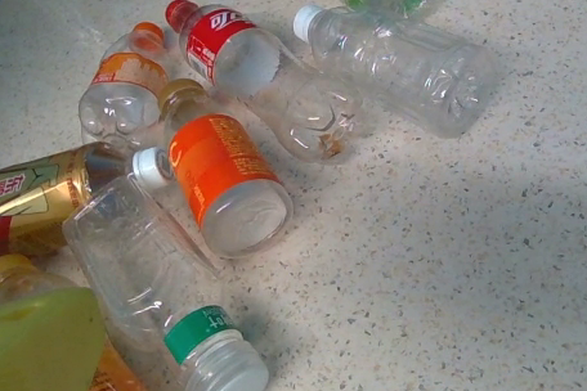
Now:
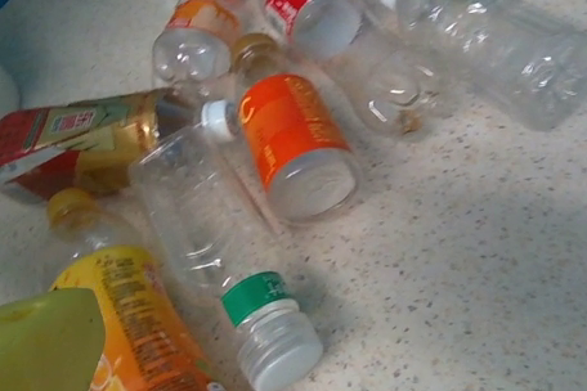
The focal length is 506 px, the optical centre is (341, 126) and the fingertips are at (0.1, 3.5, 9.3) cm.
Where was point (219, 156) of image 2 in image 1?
[153, 202]
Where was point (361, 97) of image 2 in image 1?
[283, 128]
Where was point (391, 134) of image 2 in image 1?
[317, 159]
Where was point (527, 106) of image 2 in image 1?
[434, 116]
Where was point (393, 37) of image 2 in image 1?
[308, 68]
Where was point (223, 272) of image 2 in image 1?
[167, 314]
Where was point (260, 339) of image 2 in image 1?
[204, 371]
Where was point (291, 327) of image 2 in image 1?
[235, 355]
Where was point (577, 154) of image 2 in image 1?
[486, 155]
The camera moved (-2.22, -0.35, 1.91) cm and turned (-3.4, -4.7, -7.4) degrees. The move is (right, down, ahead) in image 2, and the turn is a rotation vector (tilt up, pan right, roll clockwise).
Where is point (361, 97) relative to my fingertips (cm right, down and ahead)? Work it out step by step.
Match in image 1: (283, 128)
Lens distortion: small
Corrected for the turn = (283, 128) rotated by (3.4, 4.7, 7.4) degrees = (327, 93)
Shift in x = 327 − 361 = -34 px
Pixels from centre = 327 − 341 = -14 px
Depth = (focal length × move right − pixels from centre × move ahead) / shift = (506 × (-2.22) − (-14) × 1.91) / (-34) = (-1123.32 − (-26.74)) / (-34) = -1096.58 / (-34) = 32.3 cm
Right of the camera = (x − centre x) × depth / focal length = (361 − 341) × 32.3 / 506 = 1.3 cm
Down from the camera = (y − centre y) × depth / focal length = (97 − 126) × 32.3 / 506 = -1.9 cm
Offset = (right, down, depth) − fingertips = (1.3, -1.9, 32.3) − (0.1, 3.5, 9.3) = (1.2, -5.4, 23.0) cm
Between the fingers? no
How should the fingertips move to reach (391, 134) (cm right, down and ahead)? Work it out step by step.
Match in image 1: (317, 159)
Lens distortion: small
Corrected for the turn = (317, 159) rotated by (3.4, 4.7, 7.4) degrees = (356, 128)
Shift in x = 356 − 391 = -35 px
Pixels from centre = 356 − 341 = 15 px
Depth = (focal length × move right − pixels from centre × move ahead) / shift = (506 × (-2.22) − 15 × 1.91) / (-35) = (-1123.32 − 28.65) / (-35) = -1151.97 / (-35) = 32.9 cm
Right of the camera = (x − centre x) × depth / focal length = (391 − 341) × 32.9 / 506 = 3.3 cm
Down from the camera = (y − centre y) × depth / focal length = (134 − 126) × 32.9 / 506 = 0.5 cm
Offset = (right, down, depth) − fingertips = (3.3, 0.5, 32.9) − (0.1, 3.5, 9.3) = (3.2, -3.0, 23.6) cm
Between the fingers? no
